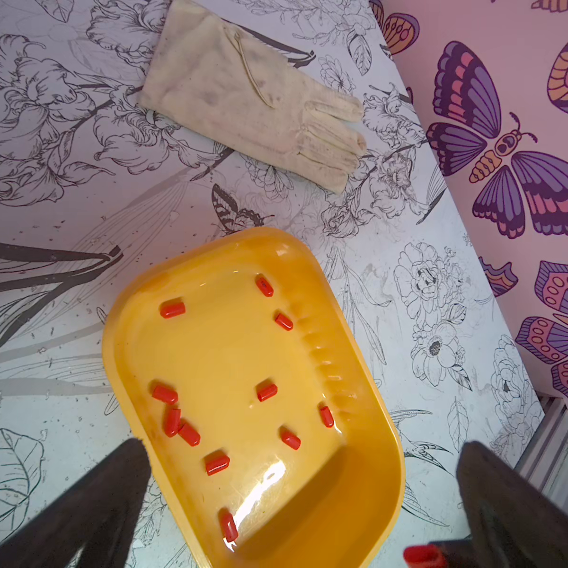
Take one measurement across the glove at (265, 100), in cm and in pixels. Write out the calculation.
True span ~ 24.8 cm
Endpoints: (156, 48), (366, 148)
Apparent span = sqrt((366 - 156)**2 + (148 - 48)**2) = 233 px
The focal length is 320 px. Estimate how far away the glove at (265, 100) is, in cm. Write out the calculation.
Depth = focal length * true span / apparent span = 320 * 24.8 / 233 = 34.1 cm
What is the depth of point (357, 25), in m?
0.472
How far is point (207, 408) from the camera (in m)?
0.260
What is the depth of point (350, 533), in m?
0.252
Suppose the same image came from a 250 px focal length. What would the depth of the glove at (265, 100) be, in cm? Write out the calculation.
Depth = focal length * true span / apparent span = 250 * 24.8 / 233 = 26.6 cm
